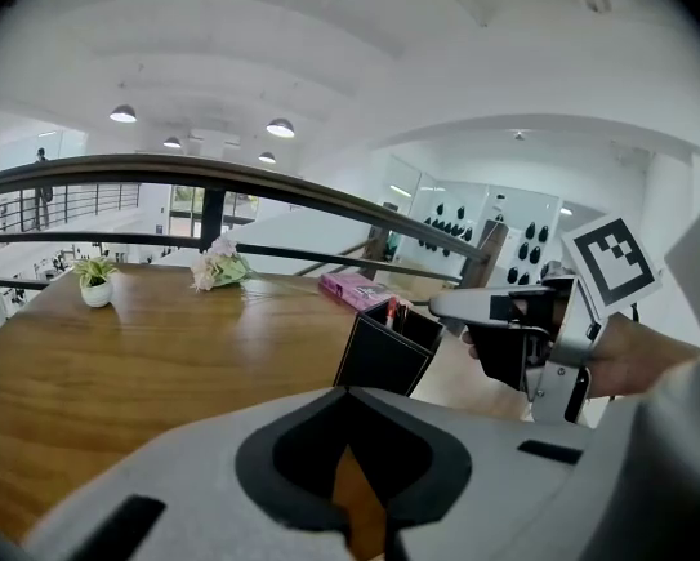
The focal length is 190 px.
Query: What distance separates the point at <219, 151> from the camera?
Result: About 4007 millimetres.
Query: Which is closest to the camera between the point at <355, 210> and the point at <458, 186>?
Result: The nearer one is the point at <355, 210>.
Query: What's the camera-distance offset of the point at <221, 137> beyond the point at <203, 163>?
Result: 3359 millimetres, approximately.
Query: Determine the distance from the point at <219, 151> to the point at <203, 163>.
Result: Estimated: 5655 millimetres.
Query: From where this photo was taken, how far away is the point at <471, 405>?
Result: Around 251 millimetres.
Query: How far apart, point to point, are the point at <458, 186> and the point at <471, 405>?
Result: Best guess: 4273 millimetres.
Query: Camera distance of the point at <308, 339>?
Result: Around 318 millimetres.
